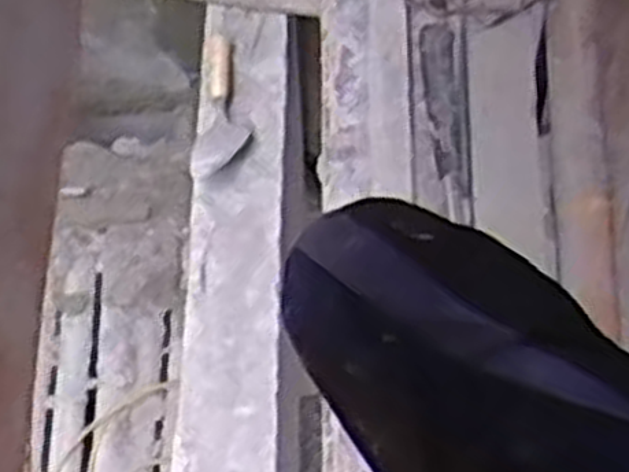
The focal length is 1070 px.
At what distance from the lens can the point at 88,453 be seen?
7.174ft

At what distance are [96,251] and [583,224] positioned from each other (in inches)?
59.24

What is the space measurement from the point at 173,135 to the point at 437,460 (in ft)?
6.632

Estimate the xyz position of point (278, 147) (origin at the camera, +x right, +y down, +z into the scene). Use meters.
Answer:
(-0.053, -0.135, 1.640)

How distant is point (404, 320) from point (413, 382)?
31mm

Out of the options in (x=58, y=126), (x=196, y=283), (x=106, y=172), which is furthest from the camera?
(x=106, y=172)

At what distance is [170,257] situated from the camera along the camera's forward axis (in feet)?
7.510

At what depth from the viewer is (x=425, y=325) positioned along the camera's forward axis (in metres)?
0.527

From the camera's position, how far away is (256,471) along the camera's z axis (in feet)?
4.778

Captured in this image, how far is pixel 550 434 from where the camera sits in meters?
0.513

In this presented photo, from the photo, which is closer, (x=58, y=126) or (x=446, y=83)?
(x=58, y=126)

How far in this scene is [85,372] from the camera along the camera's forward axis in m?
2.251

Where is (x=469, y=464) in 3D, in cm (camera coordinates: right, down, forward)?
(7.7, 11.3, 52.9)

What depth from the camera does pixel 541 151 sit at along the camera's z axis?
1032 millimetres

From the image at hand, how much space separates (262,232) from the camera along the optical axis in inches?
62.61

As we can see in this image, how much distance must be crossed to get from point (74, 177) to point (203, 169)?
2.944 feet

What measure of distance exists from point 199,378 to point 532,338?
103.8cm

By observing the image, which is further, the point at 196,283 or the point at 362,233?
the point at 196,283

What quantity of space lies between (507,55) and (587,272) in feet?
0.771

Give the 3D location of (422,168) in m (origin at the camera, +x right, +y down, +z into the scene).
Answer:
(0.105, -0.066, 1.032)

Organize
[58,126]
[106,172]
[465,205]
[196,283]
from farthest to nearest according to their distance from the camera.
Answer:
[106,172]
[196,283]
[465,205]
[58,126]

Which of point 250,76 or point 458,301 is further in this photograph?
point 250,76

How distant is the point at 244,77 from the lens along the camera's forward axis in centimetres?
167.2
